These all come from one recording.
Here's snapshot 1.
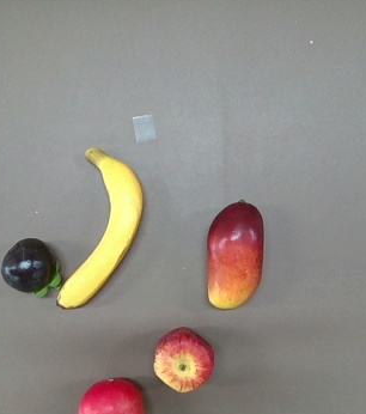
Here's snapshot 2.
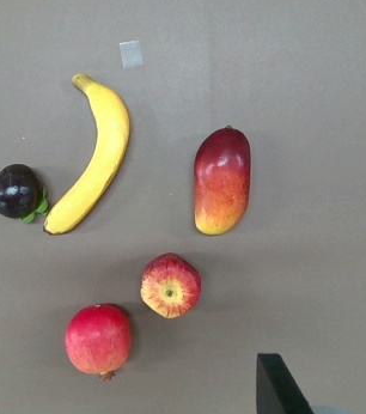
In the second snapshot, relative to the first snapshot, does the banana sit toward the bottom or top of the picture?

Top

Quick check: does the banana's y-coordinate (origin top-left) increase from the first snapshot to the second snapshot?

No

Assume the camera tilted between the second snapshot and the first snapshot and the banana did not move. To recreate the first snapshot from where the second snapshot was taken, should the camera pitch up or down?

Up

